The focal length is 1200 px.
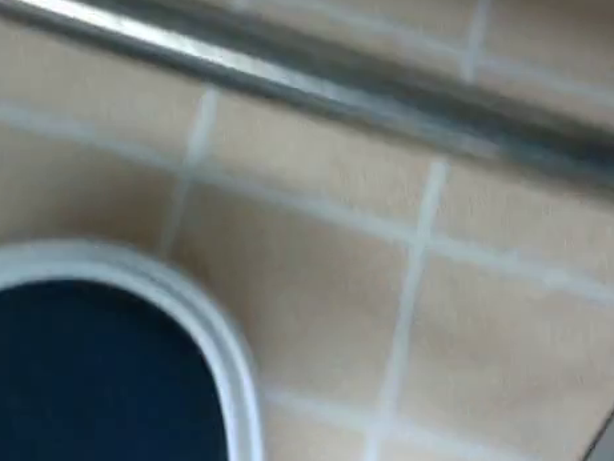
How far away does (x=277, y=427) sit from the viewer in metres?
0.232

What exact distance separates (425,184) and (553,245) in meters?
0.029

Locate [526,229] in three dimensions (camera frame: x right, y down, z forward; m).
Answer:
(0.046, 0.000, 0.254)

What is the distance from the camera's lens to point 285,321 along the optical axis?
24.0cm

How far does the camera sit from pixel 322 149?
25.0 centimetres

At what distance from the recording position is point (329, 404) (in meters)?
0.236

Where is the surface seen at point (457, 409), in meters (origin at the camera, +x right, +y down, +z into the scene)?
(0.030, 0.036, 0.241)

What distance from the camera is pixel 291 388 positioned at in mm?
235

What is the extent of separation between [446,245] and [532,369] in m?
0.030

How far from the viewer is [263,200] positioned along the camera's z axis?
24.5 centimetres

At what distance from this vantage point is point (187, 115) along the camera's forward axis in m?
0.246

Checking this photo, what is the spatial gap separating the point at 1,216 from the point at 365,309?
0.245 feet

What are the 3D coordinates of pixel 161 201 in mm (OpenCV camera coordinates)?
(-29, -6, 241)

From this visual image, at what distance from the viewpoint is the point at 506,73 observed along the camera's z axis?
26.6 cm

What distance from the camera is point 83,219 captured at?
0.778ft

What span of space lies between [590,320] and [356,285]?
0.162 ft
